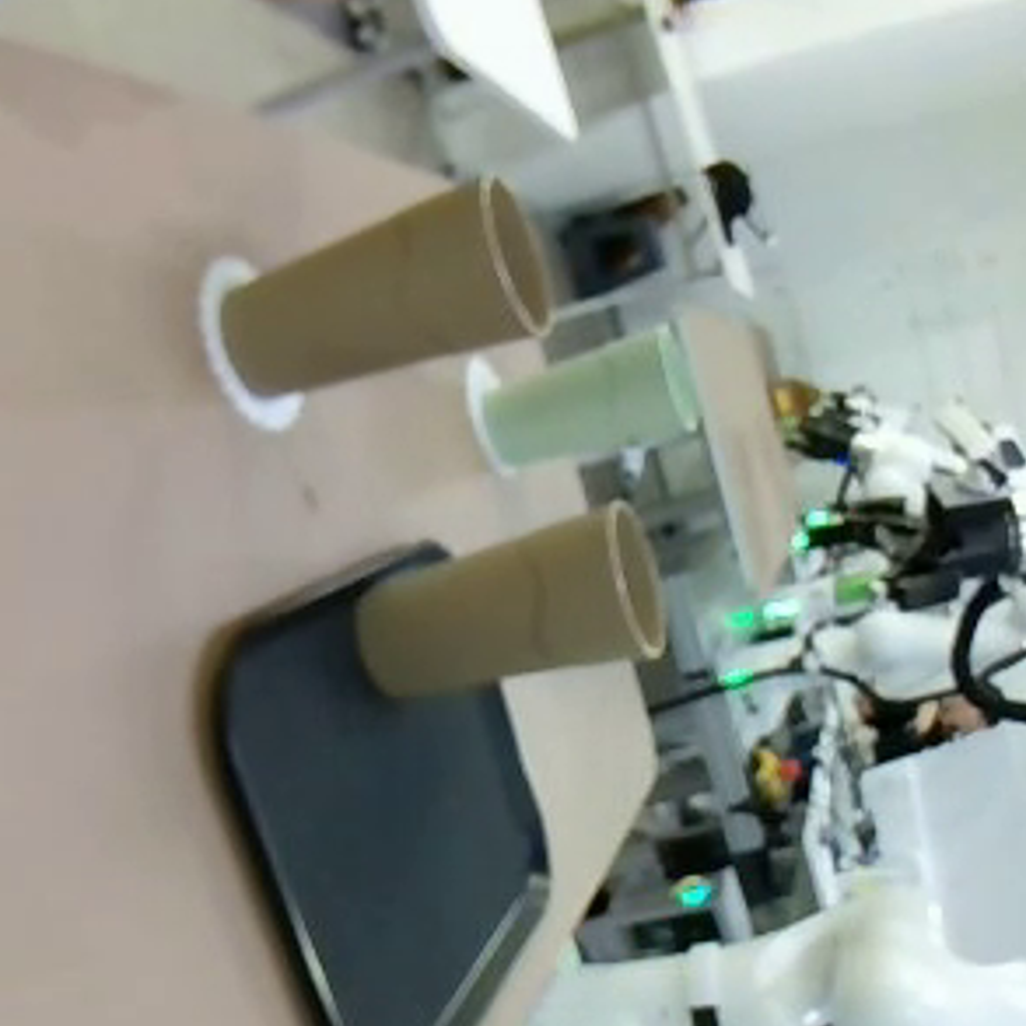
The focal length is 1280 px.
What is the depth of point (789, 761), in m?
2.744
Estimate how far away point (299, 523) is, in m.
0.674
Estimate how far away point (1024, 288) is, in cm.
504.4
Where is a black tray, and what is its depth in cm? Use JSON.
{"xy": [386, 821], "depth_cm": 68.7}
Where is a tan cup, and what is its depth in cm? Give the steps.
Pixel: (565, 593)
Edge pixels: (368, 668), (658, 573)
Span in the image = sqrt((658 - 368)**2 + (668 - 573)**2) = 305 px
Actual span ~ 17.2 cm
Distance from the camera = focal length * actual span / span in the image = 1280 * 17.2 / 305 = 72.2 cm
